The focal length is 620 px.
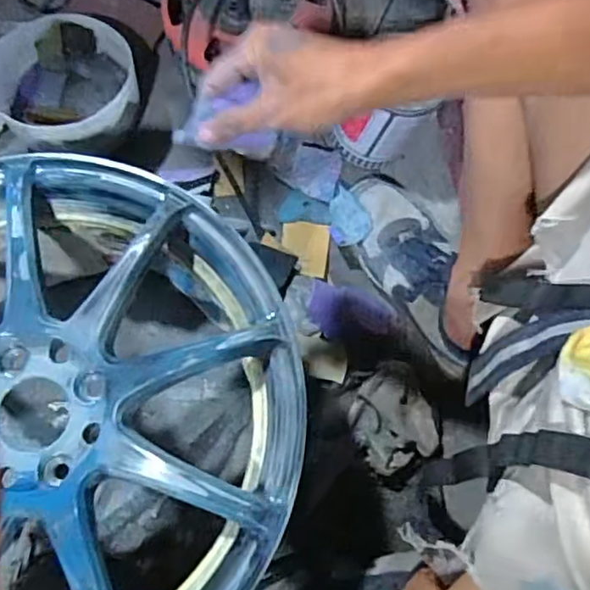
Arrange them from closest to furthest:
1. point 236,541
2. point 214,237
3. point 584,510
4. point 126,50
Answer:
point 584,510 < point 236,541 < point 214,237 < point 126,50

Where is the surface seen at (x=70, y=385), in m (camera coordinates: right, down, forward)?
(-0.186, 0.075, 0.513)

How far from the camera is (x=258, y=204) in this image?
0.76m

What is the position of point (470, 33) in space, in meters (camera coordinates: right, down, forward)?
(0.103, -0.155, 0.370)

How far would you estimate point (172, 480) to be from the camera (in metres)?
0.46

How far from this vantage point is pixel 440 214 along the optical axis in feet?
2.60

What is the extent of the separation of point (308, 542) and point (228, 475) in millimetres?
103

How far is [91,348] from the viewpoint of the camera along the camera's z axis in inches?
19.73

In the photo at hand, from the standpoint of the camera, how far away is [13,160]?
0.53 metres

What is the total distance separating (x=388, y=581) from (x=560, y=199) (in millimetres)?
363

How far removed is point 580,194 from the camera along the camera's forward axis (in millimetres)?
441

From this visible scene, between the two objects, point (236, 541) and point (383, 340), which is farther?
point (383, 340)

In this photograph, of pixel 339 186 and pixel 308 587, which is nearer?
pixel 308 587

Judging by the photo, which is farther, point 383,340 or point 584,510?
point 383,340

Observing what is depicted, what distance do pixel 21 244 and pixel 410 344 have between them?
43.6 cm

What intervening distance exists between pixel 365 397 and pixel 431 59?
1.259 feet

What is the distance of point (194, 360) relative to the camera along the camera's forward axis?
489mm

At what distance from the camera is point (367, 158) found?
77.6 cm

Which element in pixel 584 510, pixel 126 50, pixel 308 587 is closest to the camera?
pixel 584 510

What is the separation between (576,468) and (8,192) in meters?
0.47

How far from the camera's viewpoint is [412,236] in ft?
2.36

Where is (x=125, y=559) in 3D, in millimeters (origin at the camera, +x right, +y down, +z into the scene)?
(-171, 265, 627)

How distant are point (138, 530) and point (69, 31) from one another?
556 mm
